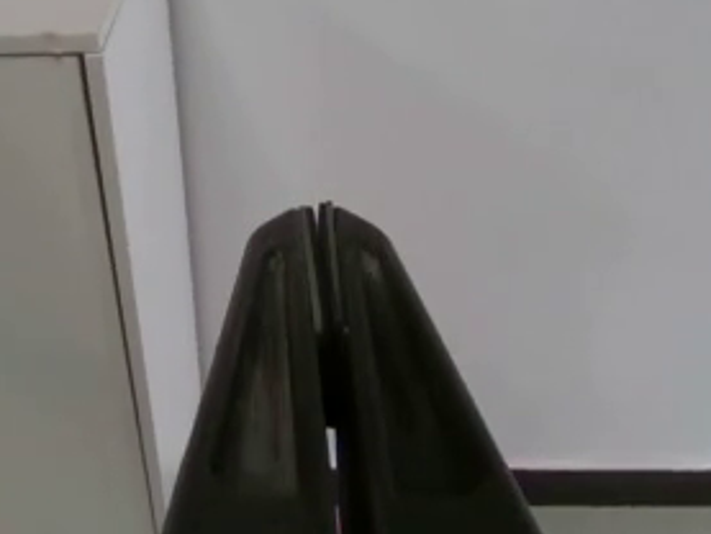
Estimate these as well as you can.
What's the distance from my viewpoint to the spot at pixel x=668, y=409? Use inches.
around 48.6 in
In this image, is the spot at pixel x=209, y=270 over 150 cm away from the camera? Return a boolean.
false
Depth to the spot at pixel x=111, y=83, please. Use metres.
around 0.517 m
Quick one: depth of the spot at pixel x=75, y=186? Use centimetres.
around 55.4 cm
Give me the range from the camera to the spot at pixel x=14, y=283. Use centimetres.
around 60.4 cm
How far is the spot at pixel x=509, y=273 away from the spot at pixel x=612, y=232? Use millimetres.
around 125 mm
